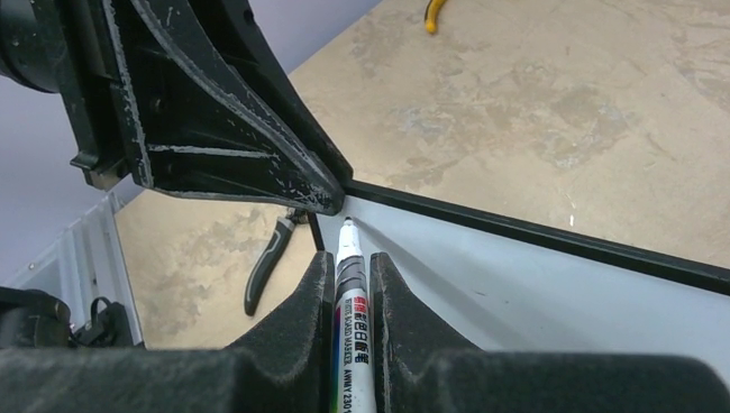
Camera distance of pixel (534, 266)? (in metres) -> It's roughly 0.157 metres from the lens.
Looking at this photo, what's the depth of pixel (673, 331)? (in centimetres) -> Close to 13.7 centimetres.
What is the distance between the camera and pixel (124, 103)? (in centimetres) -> 17.5 centimetres from the camera.
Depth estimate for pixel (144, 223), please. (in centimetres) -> 60.4 centimetres or so.
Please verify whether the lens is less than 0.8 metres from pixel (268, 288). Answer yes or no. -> Yes.
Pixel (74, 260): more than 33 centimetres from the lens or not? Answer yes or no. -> Yes.
